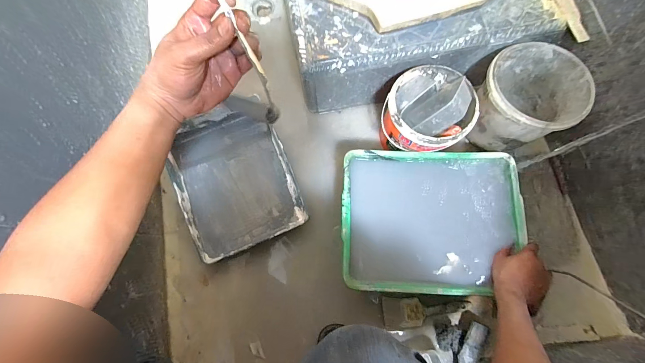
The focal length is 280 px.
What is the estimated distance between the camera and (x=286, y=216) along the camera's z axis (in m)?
0.713

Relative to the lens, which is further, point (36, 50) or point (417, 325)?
point (417, 325)

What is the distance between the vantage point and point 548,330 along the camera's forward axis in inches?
26.21

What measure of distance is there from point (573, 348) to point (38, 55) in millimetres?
1183

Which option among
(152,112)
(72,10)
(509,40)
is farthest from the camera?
(509,40)

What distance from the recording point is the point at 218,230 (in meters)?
0.704

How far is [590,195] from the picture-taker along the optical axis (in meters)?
0.678

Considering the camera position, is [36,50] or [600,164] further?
[600,164]

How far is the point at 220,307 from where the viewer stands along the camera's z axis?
0.709 meters

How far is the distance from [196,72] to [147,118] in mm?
73

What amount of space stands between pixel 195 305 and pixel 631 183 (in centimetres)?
100.2

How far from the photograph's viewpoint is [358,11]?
2.076ft

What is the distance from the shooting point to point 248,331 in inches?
27.51

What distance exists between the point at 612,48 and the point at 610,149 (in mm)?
209

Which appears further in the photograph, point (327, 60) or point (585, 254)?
point (585, 254)

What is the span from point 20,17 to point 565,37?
3.488ft

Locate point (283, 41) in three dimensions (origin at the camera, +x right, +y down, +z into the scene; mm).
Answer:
(-118, -429, 869)

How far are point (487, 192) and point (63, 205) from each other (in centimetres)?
71.4

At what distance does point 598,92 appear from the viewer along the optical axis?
619 mm

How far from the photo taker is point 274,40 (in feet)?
2.829

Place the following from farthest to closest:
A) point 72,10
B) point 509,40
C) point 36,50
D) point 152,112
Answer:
point 509,40
point 72,10
point 36,50
point 152,112

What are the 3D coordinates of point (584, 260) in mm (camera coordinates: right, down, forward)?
(646, 194, 701)

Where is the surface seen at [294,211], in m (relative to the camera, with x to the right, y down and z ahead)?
(-0.071, 0.075, 0.715)
